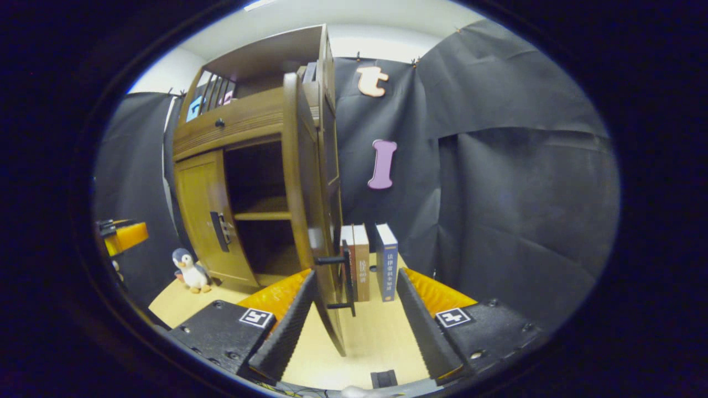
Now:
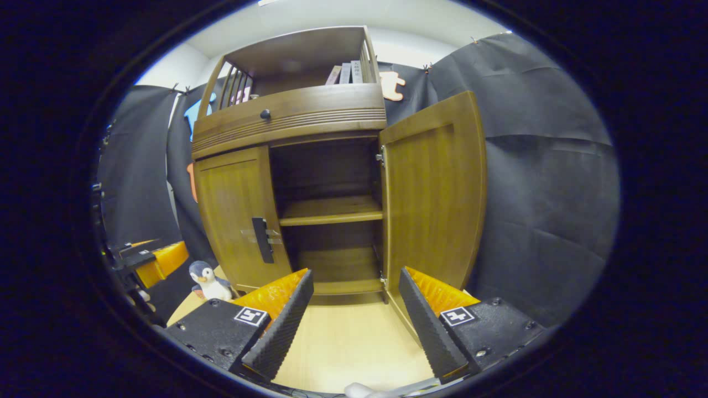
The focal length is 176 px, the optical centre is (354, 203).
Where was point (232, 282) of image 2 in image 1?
[206, 268]
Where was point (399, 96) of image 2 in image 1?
[381, 91]
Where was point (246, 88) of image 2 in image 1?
[229, 92]
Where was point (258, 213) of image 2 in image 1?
[217, 208]
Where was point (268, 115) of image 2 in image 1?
[221, 123]
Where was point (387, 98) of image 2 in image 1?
[367, 94]
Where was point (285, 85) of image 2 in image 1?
[263, 87]
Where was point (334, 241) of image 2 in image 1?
hidden
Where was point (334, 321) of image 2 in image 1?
hidden
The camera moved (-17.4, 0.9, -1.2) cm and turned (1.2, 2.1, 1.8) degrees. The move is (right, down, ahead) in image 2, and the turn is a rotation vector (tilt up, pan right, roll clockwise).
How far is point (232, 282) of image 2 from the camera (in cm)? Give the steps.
In image 1: (206, 268)
Lens distortion: too large to triangulate
Depth by eye ~ 45.4 cm
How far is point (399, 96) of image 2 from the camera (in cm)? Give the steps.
In image 1: (381, 91)
Lens distortion: too large to triangulate
Depth by eye ~ 87.4 cm
